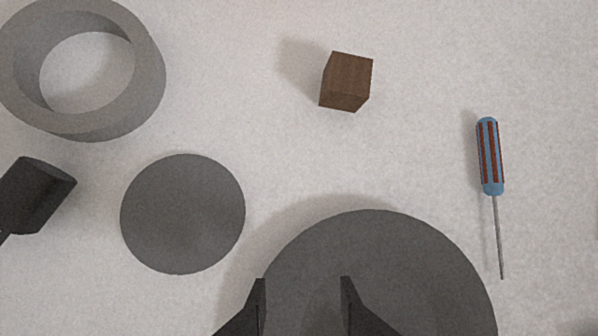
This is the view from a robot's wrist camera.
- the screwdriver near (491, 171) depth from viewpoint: 23.8 cm.
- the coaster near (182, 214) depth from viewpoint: 20.8 cm.
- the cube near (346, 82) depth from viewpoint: 21.2 cm.
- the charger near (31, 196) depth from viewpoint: 17.3 cm.
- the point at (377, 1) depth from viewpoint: 26.5 cm.
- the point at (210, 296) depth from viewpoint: 20.5 cm.
